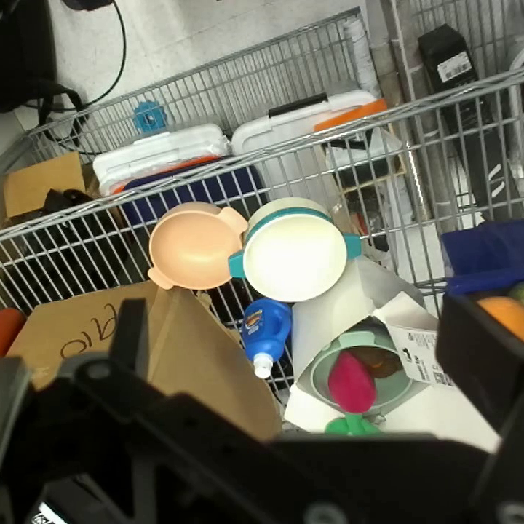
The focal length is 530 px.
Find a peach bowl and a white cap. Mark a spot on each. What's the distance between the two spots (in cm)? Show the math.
Peach bowl: at (194, 250), depth ≈ 72.9 cm
White cap: at (262, 365), depth ≈ 68.7 cm
Offset in the image plane ≈ 17.3 cm
Depth offset = 72.9 - 68.7 = 4.2 cm
Total distance = √(offset in the image plane² + depth offset²) = √(17.3² + 4.2²) = 17.8 cm
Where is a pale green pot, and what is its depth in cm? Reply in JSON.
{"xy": [394, 394], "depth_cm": 65.3}
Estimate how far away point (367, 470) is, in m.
0.09
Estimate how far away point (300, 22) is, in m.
1.22
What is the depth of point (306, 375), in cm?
68.5
